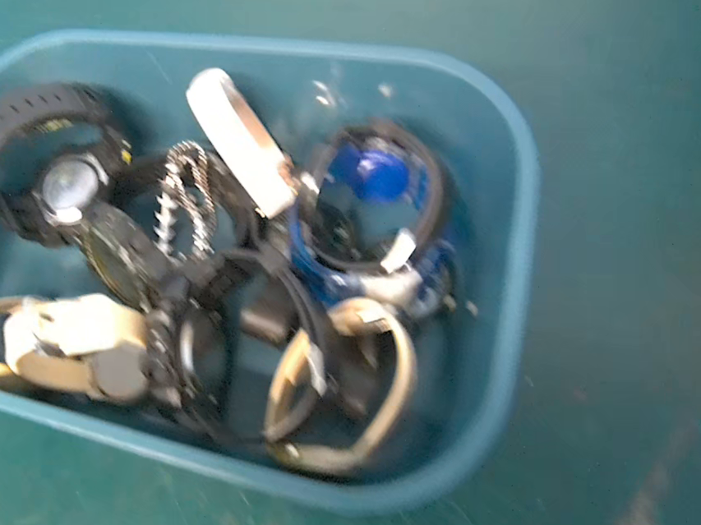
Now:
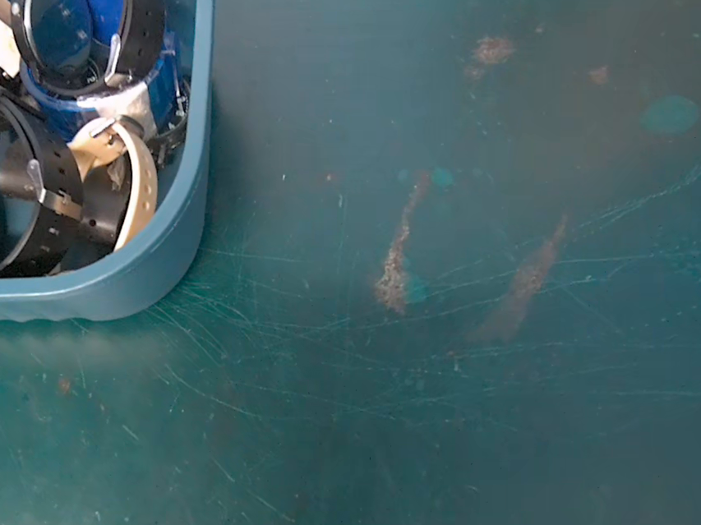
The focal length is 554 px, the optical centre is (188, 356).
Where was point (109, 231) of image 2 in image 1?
[358, 410]
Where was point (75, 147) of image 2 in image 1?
[333, 317]
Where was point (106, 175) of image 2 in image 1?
[358, 350]
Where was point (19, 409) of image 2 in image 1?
out of view
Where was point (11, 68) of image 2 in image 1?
[268, 210]
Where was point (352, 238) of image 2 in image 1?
[599, 469]
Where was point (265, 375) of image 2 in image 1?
out of view
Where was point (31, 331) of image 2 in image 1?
hidden
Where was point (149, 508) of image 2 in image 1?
out of view
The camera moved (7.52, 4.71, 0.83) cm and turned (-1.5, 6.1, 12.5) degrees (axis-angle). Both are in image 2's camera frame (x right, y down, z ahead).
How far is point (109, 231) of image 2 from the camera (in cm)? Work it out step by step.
Same point in image 1: (358, 410)
Lens distortion: small, but non-square pixels can throw off triangulation
Depth by eye ≈ 21.7 cm
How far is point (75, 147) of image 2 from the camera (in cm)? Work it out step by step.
Same point in image 1: (333, 317)
Lens distortion: small, but non-square pixels can throw off triangulation
Depth by eye ≈ 21.6 cm
